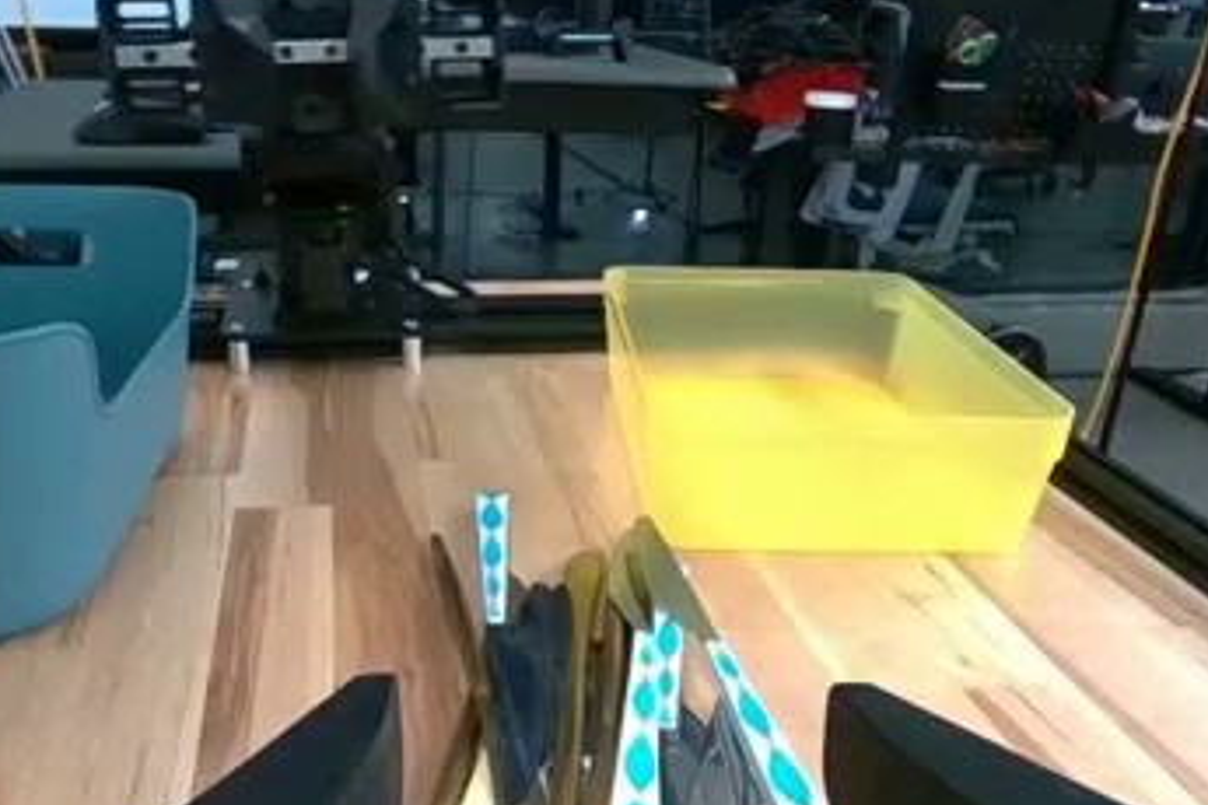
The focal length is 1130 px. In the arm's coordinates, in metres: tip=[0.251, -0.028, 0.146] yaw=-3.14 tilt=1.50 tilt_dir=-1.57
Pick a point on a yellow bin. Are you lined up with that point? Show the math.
Yellow bin: at (838, 474)
Going straight down, the gripper lands: below the picture
Gap right in the picture ~ 0.122 m
Gap up in the picture ~ 0.361 m
Picture right, in the arm's axes = (cos(yaw), sin(yaw)) = (cos(-3.14), sin(-3.14)) = (-1.000, -0.002)
Picture up, in the arm's axes = (-sin(yaw), cos(yaw)) = (0.002, -1.000)
Move = gap right * picture right + gap up * picture up = 0.122 * (-1.000, -0.002) + 0.361 * (0.002, -1.000) = (-0.121, -0.361) m
Goal = tip + move = (0.251, -0.028) + (-0.121, -0.361) = (0.130, -0.389) m
Length of the move = sqrt((-0.121)**2 + (-0.361)**2) = 0.381 m
Lined up (within 0.02 m)? 0.381 >= 0.02, so no
